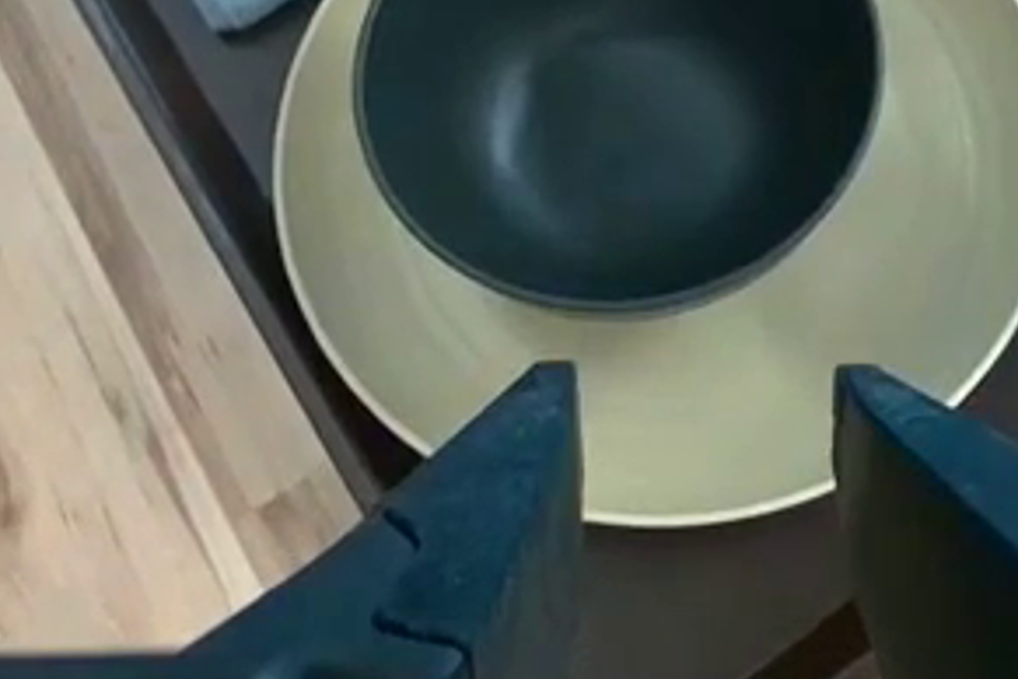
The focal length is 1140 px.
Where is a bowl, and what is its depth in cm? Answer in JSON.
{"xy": [620, 40], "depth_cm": 38.1}
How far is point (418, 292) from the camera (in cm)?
37.2
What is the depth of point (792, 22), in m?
0.35
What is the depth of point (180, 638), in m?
0.35
